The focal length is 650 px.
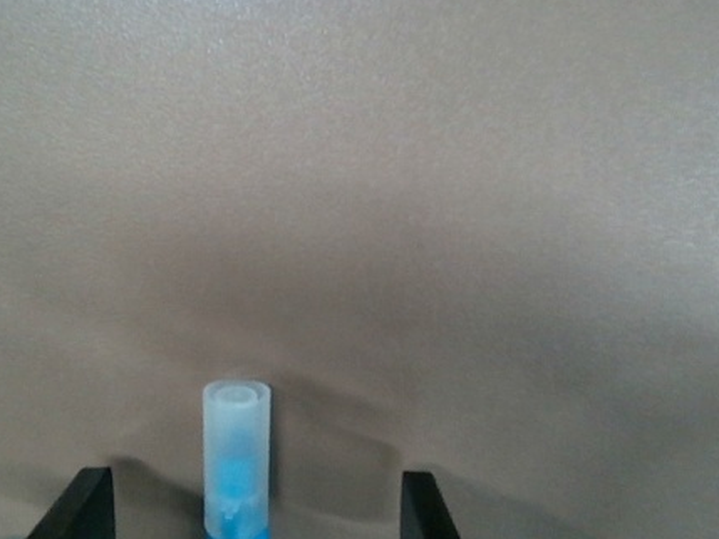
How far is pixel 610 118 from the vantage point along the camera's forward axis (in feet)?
0.475

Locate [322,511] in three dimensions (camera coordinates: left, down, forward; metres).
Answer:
(0.009, 0.060, 0.162)

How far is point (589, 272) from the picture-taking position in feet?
0.500

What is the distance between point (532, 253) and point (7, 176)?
11.9 centimetres

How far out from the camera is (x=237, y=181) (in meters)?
0.142

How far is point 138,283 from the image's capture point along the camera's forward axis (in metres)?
0.146

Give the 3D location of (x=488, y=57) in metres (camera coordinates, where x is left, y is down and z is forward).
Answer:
(-0.027, -0.045, 0.140)

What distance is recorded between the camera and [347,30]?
0.137 metres

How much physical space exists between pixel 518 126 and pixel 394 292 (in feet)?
0.149

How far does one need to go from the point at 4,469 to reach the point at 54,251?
5.8 centimetres

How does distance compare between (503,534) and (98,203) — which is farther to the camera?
(503,534)

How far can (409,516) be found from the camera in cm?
14.0

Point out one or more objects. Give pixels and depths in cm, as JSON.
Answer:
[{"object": "blue marker", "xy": [237, 528], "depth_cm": 15.1}]

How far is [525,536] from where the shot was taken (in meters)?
0.167

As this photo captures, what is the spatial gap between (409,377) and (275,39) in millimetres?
82

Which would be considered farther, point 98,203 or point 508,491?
point 508,491

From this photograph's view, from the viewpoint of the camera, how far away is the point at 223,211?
0.144 m

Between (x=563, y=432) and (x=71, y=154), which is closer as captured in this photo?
(x=71, y=154)
